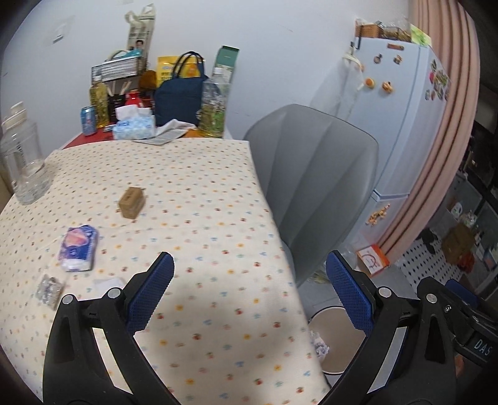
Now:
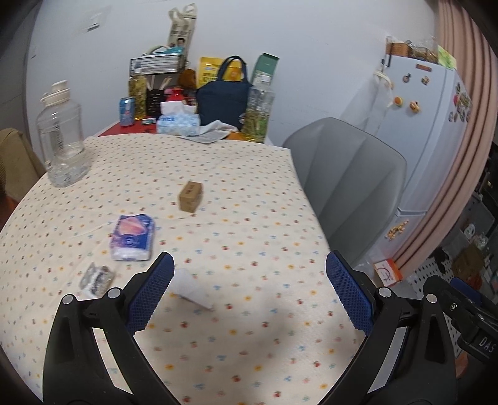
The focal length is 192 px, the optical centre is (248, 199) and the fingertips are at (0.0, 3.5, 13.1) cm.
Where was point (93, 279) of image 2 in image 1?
[44, 290]
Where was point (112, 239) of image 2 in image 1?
[60, 252]
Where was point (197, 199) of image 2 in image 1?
[137, 204]
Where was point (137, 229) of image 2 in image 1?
[80, 240]
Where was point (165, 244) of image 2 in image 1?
[105, 253]
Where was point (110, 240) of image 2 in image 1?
[59, 252]
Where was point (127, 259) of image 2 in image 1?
[73, 270]
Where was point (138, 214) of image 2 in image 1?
[83, 225]
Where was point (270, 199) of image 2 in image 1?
[217, 197]
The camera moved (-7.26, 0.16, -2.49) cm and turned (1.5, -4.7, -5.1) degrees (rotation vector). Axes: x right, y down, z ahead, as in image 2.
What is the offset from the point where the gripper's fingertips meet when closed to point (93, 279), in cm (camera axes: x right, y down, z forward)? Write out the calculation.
In image 1: (44, 290)
Lens distortion: too large to triangulate
Estimated depth ≈ 14.5 cm
Right of the camera ≈ -17.1 cm
Down from the camera ≈ 8.9 cm
From the fingertips = (right, down, depth) − fingertips = (-17.1, 8.9, 14.5) − (0.0, 3.5, 13.1) = (-17.1, 5.4, 1.4) cm
Is that point where the fingertips would close? no
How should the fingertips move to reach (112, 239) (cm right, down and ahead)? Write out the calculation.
In image 1: (60, 252)
Lens distortion: too large to triangulate
Estimated depth ≈ 20.4 cm
Right of the camera ≈ -18.2 cm
Down from the camera ≈ 5.4 cm
From the fingertips = (right, down, depth) − fingertips = (-18.2, 5.4, 20.4) − (0.0, 3.5, 13.1) = (-18.2, 1.9, 7.3) cm
Is that point where the fingertips would close? no
